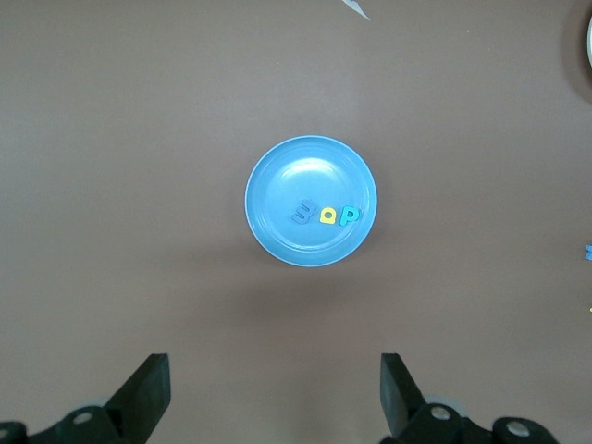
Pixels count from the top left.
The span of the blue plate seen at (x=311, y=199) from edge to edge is 7.7 inches.
